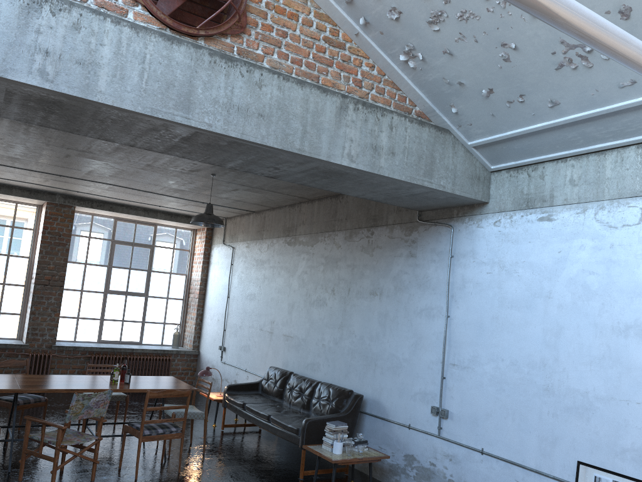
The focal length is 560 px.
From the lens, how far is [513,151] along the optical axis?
574 cm

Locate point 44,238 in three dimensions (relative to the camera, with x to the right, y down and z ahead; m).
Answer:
(-5.61, -0.04, 11.30)

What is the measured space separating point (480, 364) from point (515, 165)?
84.5 inches

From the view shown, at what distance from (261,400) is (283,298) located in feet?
6.34

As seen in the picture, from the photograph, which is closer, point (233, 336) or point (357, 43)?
point (357, 43)

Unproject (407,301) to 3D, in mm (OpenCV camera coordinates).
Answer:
(1104, 769, 7068)

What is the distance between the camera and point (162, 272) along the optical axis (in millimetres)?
13299

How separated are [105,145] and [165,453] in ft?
13.1

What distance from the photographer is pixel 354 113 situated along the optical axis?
5.22 meters

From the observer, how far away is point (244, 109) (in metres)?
4.62

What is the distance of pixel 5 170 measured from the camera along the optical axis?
9420mm

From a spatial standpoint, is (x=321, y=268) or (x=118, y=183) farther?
(x=118, y=183)

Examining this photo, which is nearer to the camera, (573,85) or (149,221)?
(573,85)

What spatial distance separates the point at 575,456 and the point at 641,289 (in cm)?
159

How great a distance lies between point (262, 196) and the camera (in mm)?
9643

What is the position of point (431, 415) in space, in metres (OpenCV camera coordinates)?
(1.28, 2.02, 6.45)

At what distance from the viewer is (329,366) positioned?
27.4ft

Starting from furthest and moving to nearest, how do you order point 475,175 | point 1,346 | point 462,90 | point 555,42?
point 1,346
point 475,175
point 462,90
point 555,42

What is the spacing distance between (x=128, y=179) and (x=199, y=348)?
5089mm

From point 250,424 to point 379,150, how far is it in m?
5.72

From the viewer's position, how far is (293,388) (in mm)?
8404

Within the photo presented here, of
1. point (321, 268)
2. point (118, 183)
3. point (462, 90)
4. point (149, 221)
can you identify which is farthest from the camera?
point (149, 221)

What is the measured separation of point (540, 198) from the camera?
561cm
